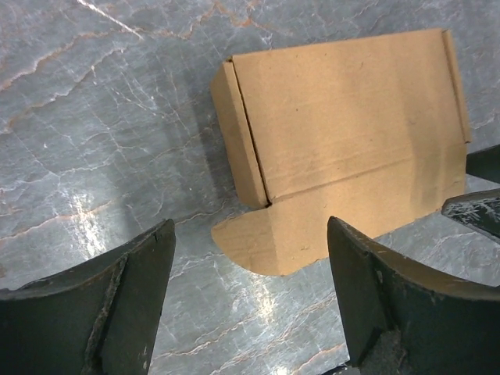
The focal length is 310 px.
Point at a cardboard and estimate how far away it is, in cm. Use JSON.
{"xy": [348, 129], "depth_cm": 20.3}
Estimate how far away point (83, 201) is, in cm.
20.0
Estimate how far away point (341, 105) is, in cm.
20.2
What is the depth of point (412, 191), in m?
0.225
